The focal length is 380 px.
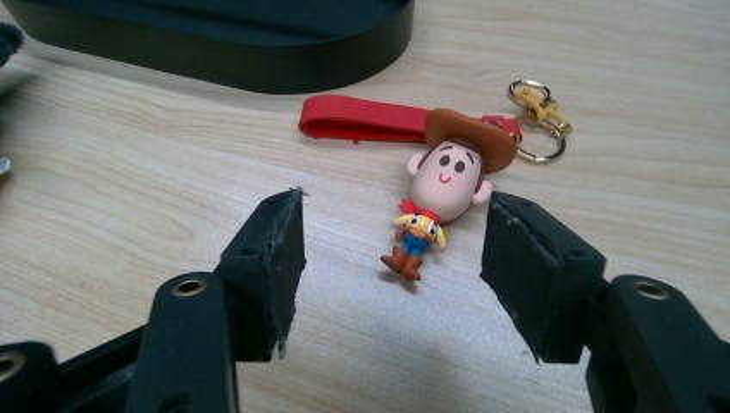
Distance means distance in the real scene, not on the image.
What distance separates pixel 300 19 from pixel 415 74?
0.096m

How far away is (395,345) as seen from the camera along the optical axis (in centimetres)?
12.8

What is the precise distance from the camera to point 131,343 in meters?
0.065

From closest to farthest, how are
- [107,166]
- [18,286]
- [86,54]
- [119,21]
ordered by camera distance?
[18,286], [107,166], [119,21], [86,54]

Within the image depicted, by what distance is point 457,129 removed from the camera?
15.1cm

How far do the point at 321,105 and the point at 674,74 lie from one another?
8.37 inches

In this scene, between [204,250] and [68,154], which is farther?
[68,154]

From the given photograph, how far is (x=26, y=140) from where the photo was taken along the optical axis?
18.8 centimetres

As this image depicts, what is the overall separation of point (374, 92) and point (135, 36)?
0.138 m

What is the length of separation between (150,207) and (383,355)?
0.386 feet

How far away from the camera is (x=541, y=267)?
7.4cm

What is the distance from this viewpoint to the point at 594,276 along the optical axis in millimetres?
69

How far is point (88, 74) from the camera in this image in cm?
22.2

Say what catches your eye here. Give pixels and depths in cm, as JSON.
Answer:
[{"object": "cowboy keychain", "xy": [443, 184], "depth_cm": 14.4}]

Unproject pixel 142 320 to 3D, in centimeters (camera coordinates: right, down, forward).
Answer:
(-7.9, 4.1, 13.2)

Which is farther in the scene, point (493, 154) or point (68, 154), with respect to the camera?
point (68, 154)

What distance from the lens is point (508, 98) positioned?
0.209 metres

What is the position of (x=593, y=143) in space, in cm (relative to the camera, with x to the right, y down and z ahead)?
(11.5, -3.1, 18.7)
